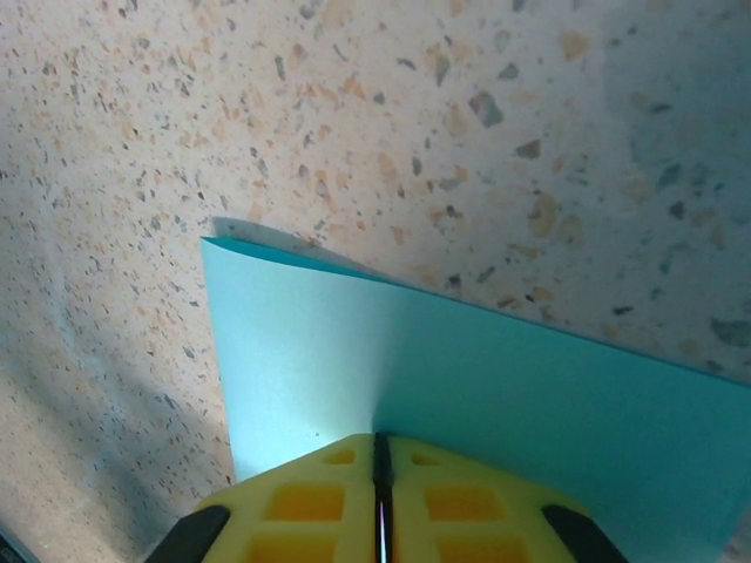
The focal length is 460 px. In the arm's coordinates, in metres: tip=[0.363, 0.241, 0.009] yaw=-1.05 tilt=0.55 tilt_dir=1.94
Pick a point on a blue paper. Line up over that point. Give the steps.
Blue paper: at (335, 352)
Spot straight below the gripper: (385, 455)
Error right in the picture ≈ -0.009 m
Error up in the picture ≈ 0.022 m
Picture right, in the arm's axes = (cos(yaw), sin(yaw)) = (cos(-1.05), sin(-1.05)) = (0.498, -0.867)
Picture up, in the arm's axes = (-sin(yaw), cos(yaw)) = (0.867, 0.498)
Move = error right × picture right + error up × picture up = -0.009 × (0.498, -0.867) + 0.022 × (0.867, 0.498) = (0.015, 0.019) m
Goal = tip + move = (0.363, 0.241) + (0.015, 0.019) = (0.378, 0.260) m
Length of the move = √(0.015² + 0.019²) = 0.024 m
Already lined up (within 0.02 m)? 0.024 ≥ 0.02, so no
